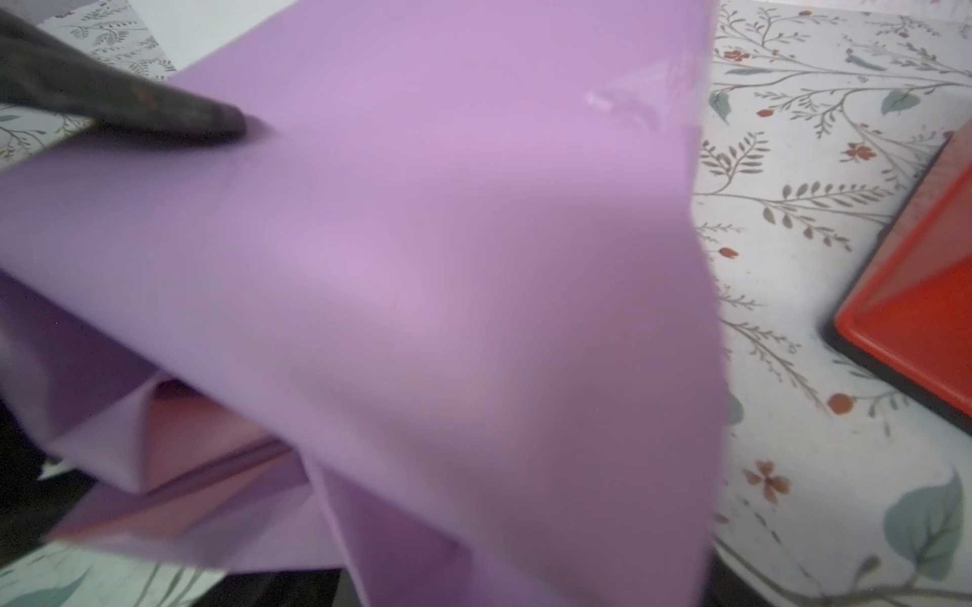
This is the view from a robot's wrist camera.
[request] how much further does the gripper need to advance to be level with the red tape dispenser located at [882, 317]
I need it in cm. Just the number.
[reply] 2.9
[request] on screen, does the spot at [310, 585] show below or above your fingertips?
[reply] below
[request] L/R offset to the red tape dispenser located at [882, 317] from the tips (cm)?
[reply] right 12.3
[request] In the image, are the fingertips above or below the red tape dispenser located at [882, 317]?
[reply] below
